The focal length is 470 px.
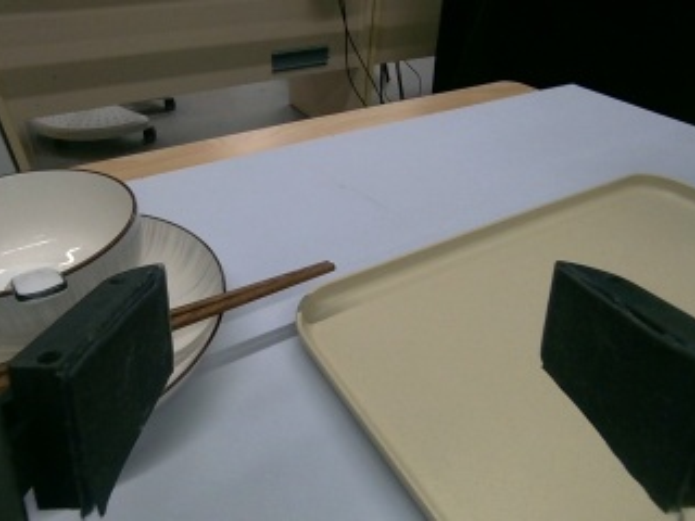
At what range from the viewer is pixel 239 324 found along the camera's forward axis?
0.28m

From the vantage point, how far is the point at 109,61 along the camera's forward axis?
1.19 meters

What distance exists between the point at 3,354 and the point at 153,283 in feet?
0.71

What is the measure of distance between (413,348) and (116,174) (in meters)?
0.33

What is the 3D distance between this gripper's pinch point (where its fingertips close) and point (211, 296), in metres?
0.15

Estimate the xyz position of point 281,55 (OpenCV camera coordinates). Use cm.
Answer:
(-20.7, -63.5, 144.3)

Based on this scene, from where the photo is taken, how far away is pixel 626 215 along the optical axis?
0.40 metres

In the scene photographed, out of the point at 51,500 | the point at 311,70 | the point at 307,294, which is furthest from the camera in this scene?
the point at 311,70

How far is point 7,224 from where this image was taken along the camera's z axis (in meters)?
0.26

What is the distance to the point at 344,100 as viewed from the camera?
1.75 m

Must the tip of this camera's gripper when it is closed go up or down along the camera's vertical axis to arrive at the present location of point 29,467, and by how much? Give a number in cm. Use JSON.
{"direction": "down", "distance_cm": 2.0}

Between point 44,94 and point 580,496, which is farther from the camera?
point 44,94

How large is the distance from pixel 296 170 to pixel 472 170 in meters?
0.17

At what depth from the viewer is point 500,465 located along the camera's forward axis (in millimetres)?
220

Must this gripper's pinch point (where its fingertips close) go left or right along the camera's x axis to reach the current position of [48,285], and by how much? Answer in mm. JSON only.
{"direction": "left", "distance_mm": 111}

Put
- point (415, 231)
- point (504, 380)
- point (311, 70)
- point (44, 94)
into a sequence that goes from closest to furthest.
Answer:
1. point (504, 380)
2. point (415, 231)
3. point (44, 94)
4. point (311, 70)

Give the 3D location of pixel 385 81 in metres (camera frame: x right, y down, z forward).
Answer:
(0.130, -0.627, 1.662)

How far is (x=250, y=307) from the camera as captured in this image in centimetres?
29.1

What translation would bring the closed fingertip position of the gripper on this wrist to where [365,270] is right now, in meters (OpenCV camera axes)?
(0.011, -0.001, 0.192)

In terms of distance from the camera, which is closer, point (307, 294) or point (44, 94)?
point (307, 294)

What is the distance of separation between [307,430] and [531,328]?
0.493ft

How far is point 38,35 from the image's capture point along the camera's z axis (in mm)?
1075

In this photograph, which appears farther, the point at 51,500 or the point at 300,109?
the point at 300,109

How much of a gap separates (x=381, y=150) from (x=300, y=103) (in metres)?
1.67

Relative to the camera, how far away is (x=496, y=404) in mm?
247

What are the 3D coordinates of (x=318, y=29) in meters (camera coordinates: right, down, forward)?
(-0.093, -0.721, 1.461)

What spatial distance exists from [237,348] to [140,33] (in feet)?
4.06
